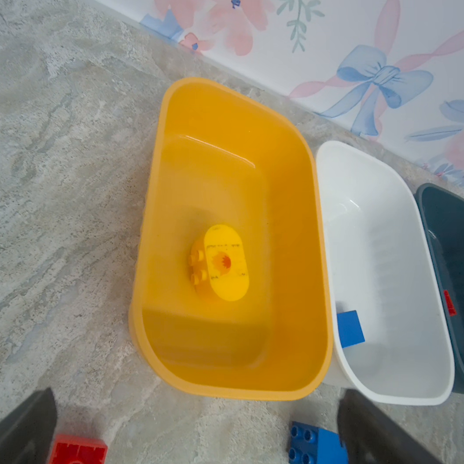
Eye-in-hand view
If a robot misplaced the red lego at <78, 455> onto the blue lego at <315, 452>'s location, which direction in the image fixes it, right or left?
Left.
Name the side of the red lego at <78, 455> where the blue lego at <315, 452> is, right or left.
Right.
